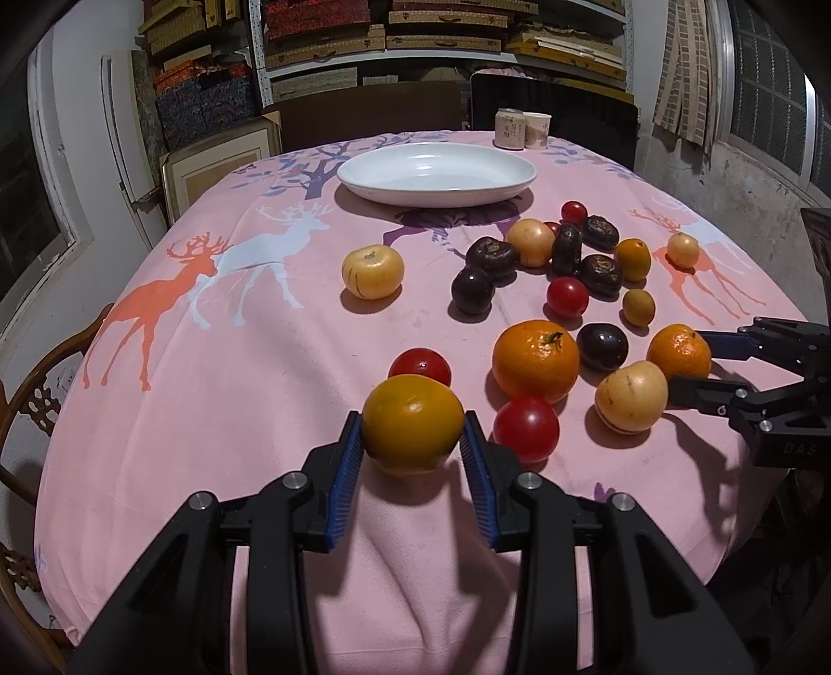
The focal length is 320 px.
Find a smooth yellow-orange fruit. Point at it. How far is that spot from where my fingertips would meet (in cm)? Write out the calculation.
Where the fingertips would meet: pixel (410, 425), depth ≈ 13.1 cm
Smooth yellow-orange fruit: pixel (411, 418), depth ≈ 10.0 cm
Ahead = object depth - fingertip depth = 10.0 - 13.1 = -3.1 cm
Right of the fingertips ≈ 0.0 cm
Down from the fingertips ≈ -1.1 cm
Distance = sqrt(ahead^2 + right^2 + down^2) = sqrt((-3.1)^2 + 0.0^2 + (-1.1)^2) = 3.3 cm
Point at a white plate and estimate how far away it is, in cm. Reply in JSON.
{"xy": [411, 174], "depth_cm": 41.4}
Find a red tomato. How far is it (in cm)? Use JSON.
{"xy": [526, 425], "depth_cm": 12.3}
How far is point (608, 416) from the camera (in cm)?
13.0
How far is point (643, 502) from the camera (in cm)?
10.6
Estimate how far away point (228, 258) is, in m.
0.284
